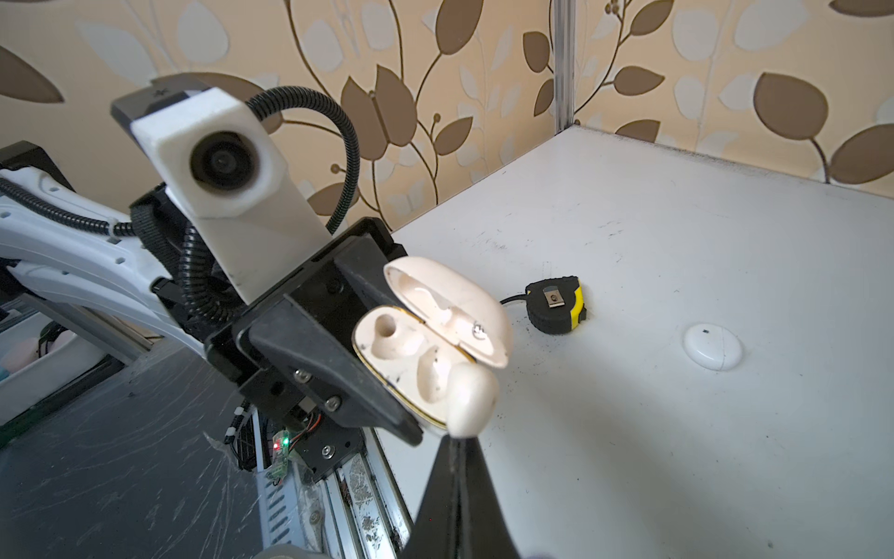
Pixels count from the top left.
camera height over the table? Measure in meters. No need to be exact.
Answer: Approximately 0.34 meters
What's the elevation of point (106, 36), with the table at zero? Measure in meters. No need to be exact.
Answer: Approximately 0.37 meters
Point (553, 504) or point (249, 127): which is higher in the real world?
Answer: Point (249, 127)
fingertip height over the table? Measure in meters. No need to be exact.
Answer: Approximately 0.24 meters
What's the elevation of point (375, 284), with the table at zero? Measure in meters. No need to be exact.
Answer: Approximately 0.25 meters
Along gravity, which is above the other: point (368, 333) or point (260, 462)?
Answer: Point (368, 333)
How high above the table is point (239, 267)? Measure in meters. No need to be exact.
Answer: Approximately 0.27 meters
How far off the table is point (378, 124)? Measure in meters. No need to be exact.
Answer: Approximately 0.16 meters
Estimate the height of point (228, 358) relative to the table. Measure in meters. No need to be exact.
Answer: Approximately 0.24 meters
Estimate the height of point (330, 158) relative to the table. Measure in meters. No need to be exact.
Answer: Approximately 0.15 meters
